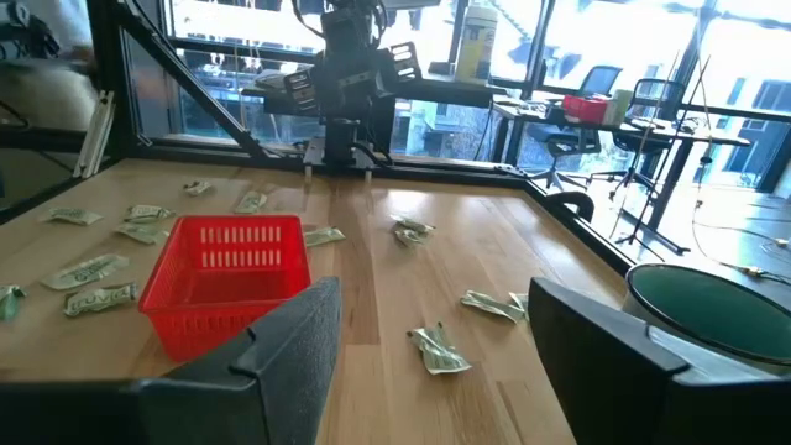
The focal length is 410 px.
1. For someone facing the lens head-on, which arm, right or left, would have to reach across their body to touch the basket seen at 231,265?
Left
2. With the camera held level facing south, which way from centre lies the basket seen at 231,265, west or east?
East
